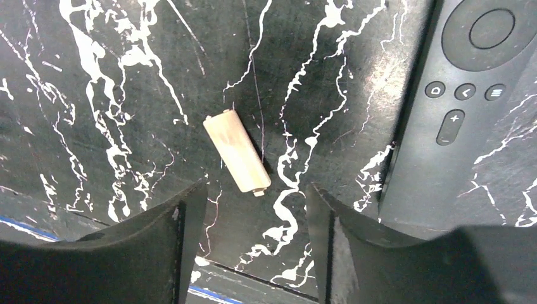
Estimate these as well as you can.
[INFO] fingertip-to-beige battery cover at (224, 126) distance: 4.2 centimeters
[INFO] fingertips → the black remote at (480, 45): 11.8 centimeters
